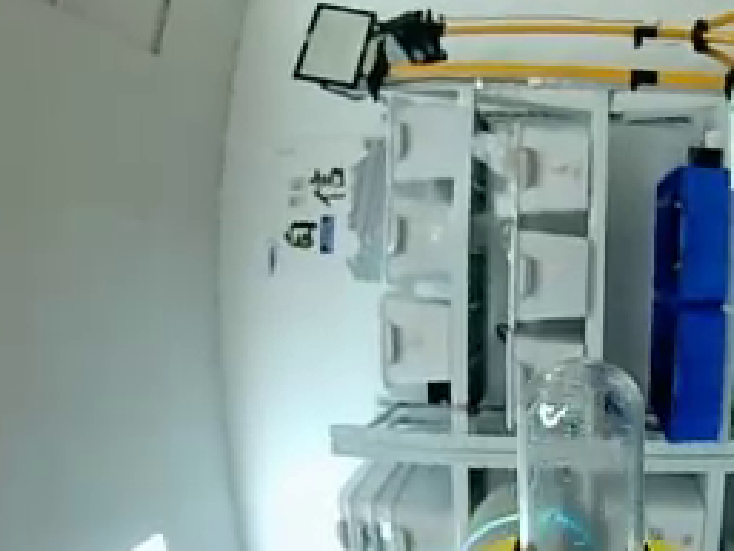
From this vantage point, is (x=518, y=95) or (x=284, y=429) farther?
(x=284, y=429)

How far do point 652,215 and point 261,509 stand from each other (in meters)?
2.236

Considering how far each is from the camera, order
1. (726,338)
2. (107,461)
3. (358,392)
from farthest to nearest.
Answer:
(358,392) > (107,461) > (726,338)

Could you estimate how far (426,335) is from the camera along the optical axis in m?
1.891

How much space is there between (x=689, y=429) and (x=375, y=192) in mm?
1553

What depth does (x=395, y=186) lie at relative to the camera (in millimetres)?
1984

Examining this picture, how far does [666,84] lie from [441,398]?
4.343 ft

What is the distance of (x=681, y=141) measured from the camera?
2078 millimetres

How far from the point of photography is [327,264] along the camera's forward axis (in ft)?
8.573

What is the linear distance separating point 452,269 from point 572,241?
1.260ft

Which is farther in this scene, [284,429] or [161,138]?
[284,429]

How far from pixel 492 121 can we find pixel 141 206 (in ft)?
4.654

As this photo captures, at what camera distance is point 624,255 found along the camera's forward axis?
7.156 ft

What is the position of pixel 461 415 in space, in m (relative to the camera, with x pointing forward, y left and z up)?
(1.850, -0.288, -0.438)

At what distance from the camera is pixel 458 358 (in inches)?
72.75

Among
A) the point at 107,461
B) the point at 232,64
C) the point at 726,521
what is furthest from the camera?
the point at 232,64

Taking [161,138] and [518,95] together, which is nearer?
[518,95]

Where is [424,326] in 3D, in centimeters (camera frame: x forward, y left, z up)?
(189.4, -18.0, -16.0)

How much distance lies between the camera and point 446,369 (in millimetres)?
1882

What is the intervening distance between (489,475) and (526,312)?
0.882 meters

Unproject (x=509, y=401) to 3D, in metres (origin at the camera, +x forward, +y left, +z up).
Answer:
(1.764, -0.426, -0.381)

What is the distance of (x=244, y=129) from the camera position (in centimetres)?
278.0

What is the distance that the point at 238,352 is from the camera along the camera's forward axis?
2790 millimetres
